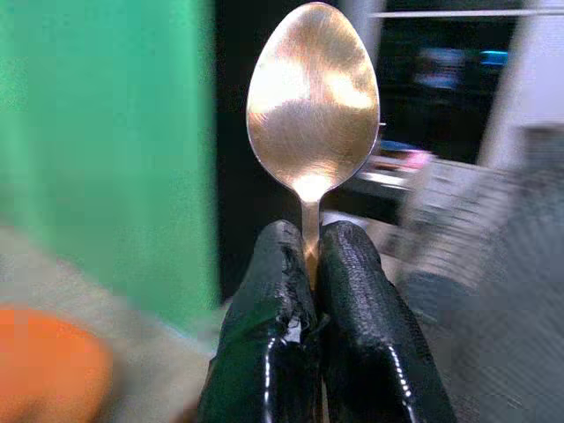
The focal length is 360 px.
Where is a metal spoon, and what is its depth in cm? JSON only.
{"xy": [313, 119], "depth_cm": 11.7}
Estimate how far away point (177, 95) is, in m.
0.209
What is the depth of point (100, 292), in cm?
35.2
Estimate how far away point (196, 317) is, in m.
0.272
